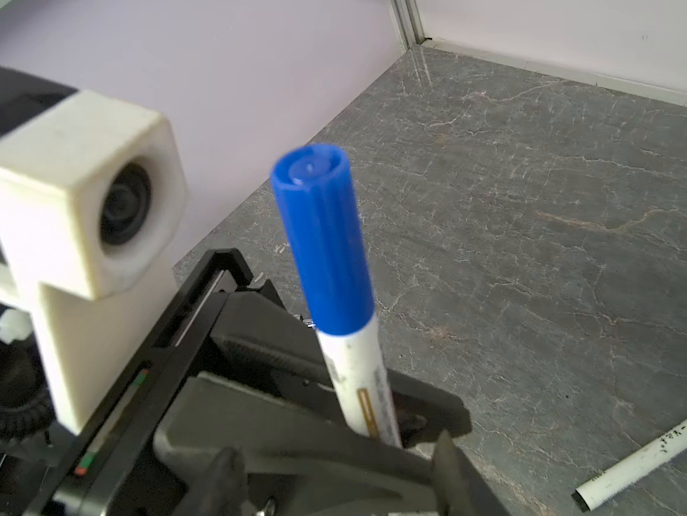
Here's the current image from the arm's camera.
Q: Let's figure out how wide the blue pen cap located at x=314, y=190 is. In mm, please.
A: ~13mm
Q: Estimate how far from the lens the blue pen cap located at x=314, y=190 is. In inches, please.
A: ~2.5in
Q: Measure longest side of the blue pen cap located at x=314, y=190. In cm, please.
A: ~3.6cm
